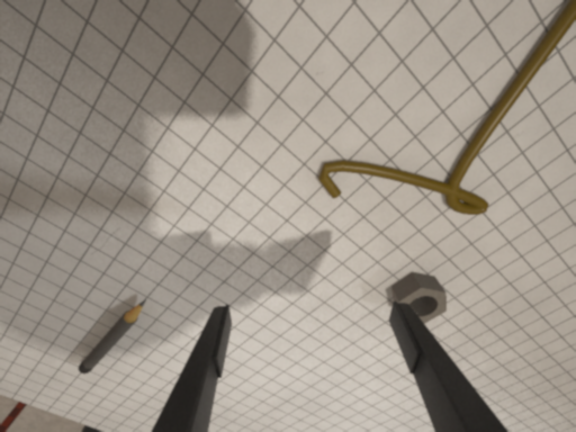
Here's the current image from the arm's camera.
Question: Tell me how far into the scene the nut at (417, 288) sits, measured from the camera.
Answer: 18.8 cm

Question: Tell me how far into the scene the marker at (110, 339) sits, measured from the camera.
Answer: 22.3 cm

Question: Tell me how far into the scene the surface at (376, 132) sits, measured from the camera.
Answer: 15.4 cm

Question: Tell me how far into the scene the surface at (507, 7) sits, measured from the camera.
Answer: 12.7 cm

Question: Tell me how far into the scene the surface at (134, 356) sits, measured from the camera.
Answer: 25.1 cm

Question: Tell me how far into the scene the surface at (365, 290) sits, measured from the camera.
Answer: 21.1 cm

